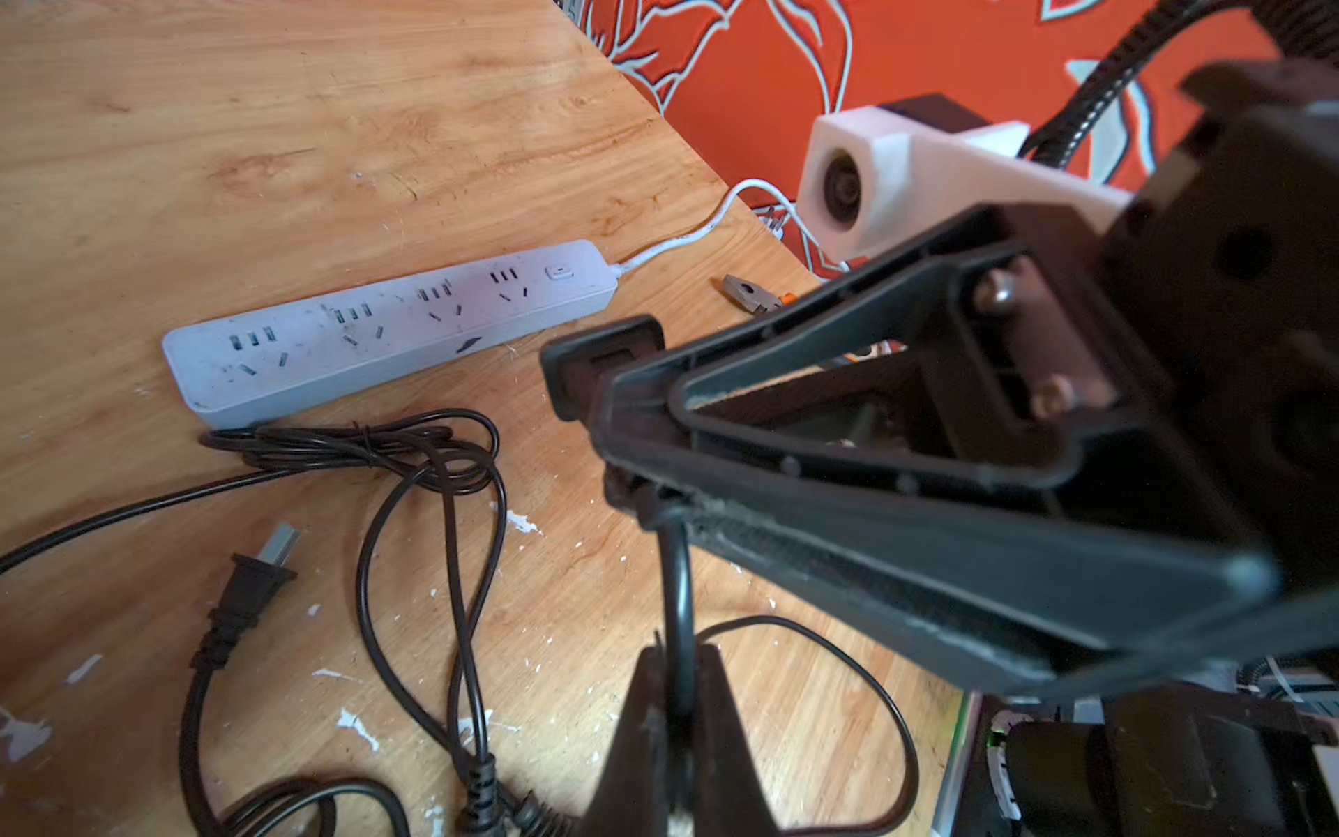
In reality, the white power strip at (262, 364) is 5.0 cm wide.
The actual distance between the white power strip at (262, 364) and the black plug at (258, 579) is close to 9.3 cm.
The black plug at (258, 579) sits 18.9 cm from the camera.
